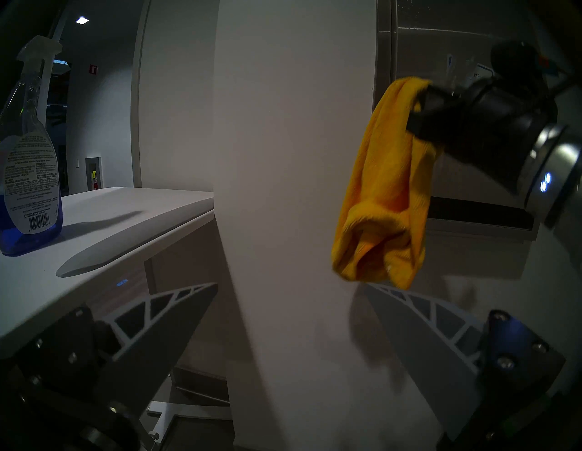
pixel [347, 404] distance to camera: 51.5 cm
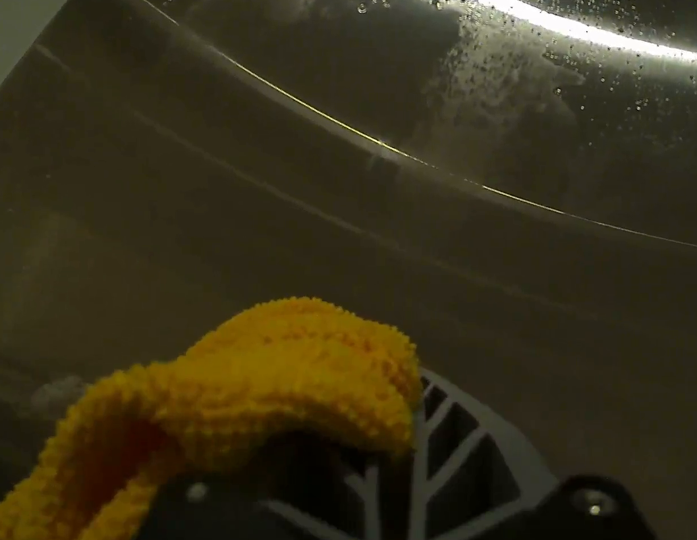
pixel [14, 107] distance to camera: 16.8 cm
